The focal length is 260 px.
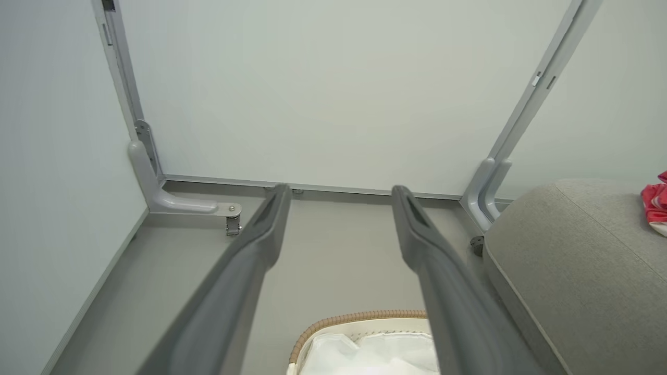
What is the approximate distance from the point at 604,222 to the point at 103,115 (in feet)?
2.908

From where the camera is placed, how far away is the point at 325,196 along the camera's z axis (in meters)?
0.859

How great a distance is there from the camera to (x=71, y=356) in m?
0.405

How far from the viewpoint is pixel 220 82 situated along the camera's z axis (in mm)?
567

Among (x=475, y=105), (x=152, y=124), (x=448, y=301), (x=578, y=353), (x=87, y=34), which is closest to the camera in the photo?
(x=448, y=301)

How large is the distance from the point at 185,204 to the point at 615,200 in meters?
0.900

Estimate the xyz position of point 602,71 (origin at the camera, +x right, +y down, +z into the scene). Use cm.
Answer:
(72.6, -29.3, 64.5)

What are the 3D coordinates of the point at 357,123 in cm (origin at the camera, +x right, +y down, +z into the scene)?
(6.4, -14.7, 66.4)

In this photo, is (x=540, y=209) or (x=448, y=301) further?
(x=540, y=209)

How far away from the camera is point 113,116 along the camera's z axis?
0.441 meters

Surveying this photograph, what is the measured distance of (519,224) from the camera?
0.547 metres

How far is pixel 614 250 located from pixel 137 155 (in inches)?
34.56

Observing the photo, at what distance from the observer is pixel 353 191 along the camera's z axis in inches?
31.41

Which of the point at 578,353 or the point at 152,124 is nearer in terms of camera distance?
the point at 578,353

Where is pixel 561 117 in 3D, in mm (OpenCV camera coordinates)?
(672, -180, 722)

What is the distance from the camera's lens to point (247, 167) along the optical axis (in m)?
0.707

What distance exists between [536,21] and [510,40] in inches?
2.67

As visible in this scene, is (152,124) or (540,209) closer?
(540,209)

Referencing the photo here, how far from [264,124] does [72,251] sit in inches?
16.97

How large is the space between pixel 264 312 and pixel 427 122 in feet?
1.992

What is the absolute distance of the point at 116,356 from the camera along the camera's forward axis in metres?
0.421

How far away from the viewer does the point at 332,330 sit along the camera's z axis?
0.401 meters

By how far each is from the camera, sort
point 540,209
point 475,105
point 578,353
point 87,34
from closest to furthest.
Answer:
point 87,34, point 578,353, point 540,209, point 475,105
